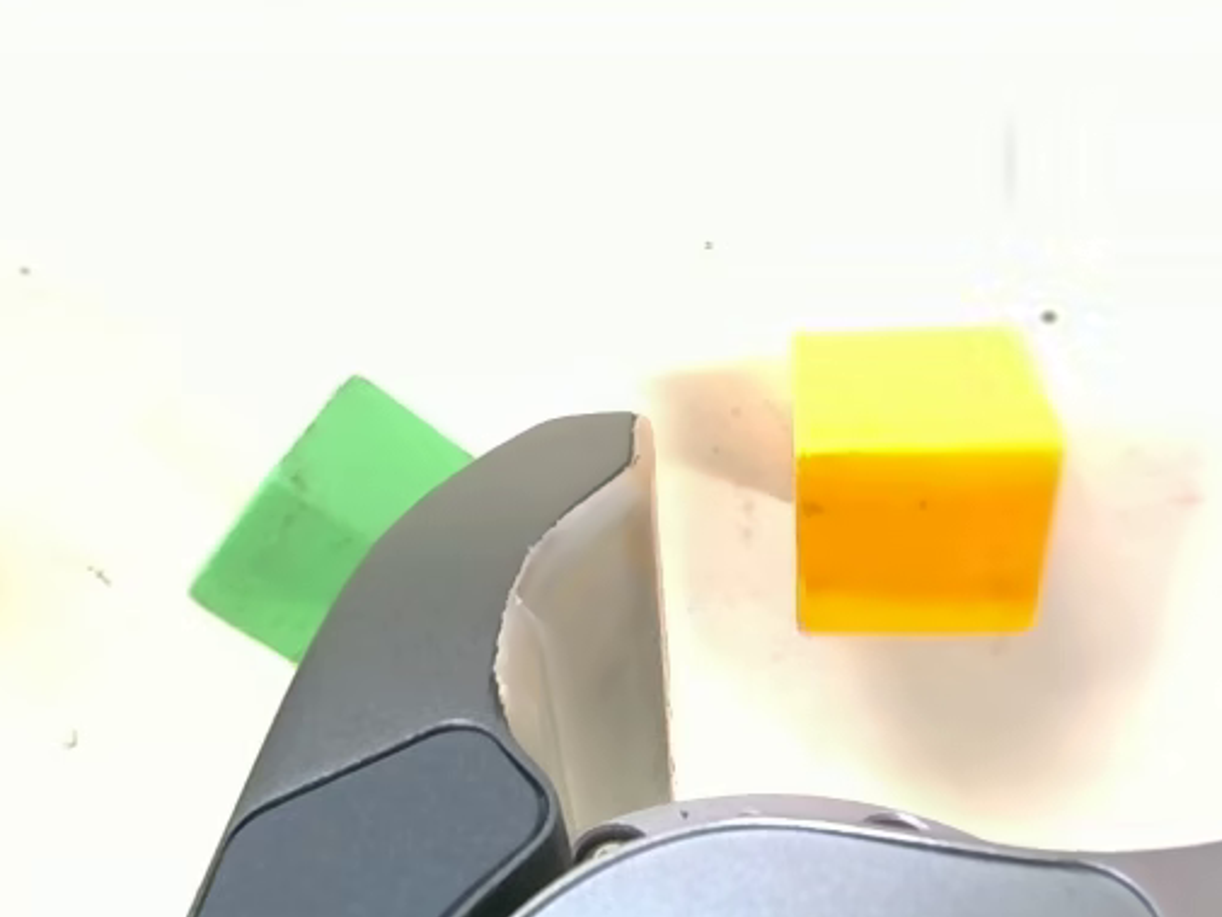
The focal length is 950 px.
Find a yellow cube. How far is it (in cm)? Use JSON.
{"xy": [927, 427], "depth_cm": 14.9}
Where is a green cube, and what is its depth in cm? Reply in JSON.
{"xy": [369, 460], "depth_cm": 18.0}
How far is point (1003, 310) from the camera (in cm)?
17.1
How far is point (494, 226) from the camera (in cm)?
17.4
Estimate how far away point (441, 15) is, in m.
0.154
